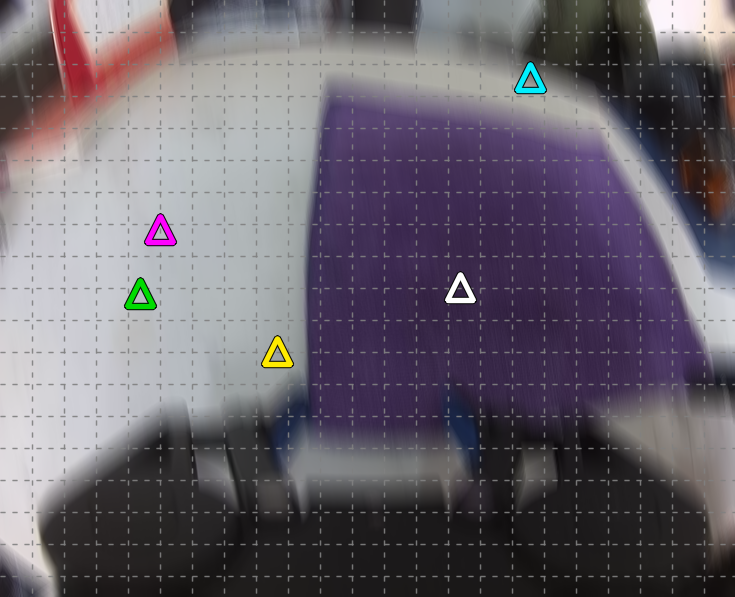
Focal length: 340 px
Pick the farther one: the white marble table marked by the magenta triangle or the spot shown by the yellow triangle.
Looks like the white marble table marked by the magenta triangle.
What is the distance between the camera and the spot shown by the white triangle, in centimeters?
Around 20 cm.
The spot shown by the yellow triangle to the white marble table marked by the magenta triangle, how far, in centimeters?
Roughly 13 cm in a straight line.
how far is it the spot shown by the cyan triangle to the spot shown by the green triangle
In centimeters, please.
Just about 57 cm.
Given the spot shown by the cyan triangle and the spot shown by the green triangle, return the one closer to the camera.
The spot shown by the green triangle is the nearer one.
